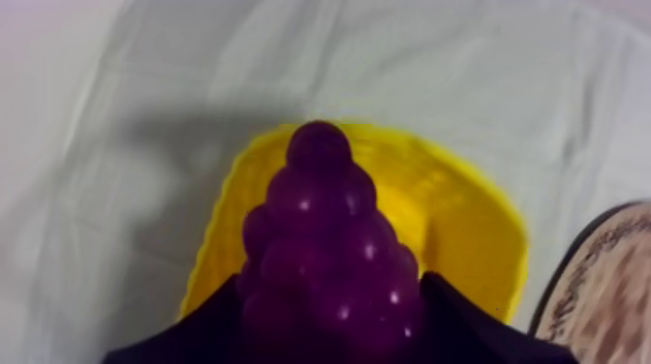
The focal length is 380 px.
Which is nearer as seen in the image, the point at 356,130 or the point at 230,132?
the point at 356,130

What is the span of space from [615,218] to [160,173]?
475 mm

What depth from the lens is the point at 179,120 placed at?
1.154ft

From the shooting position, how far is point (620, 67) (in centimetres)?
34.0

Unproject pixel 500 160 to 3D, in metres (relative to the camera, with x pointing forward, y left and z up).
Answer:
(0.327, -0.165, 0.024)

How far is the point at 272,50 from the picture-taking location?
354 millimetres

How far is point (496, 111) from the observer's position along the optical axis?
334mm

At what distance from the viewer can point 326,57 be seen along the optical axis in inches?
13.76

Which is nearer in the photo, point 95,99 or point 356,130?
point 356,130

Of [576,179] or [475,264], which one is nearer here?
[475,264]

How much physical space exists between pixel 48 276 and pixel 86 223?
0.307 feet

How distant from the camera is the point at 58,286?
0.340 metres

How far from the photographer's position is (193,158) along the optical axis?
0.346 meters

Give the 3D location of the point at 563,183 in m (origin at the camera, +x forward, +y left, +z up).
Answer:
(0.324, -0.241, 0.002)

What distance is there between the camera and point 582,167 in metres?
0.326

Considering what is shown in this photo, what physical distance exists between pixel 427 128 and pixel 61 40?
1.321 ft

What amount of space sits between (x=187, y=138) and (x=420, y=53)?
245 mm

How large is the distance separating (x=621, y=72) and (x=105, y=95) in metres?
0.616

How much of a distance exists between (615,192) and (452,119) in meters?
0.203

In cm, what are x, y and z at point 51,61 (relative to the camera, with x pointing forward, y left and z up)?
(31.4, 30.0, 13.6)

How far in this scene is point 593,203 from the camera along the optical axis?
1.018 ft
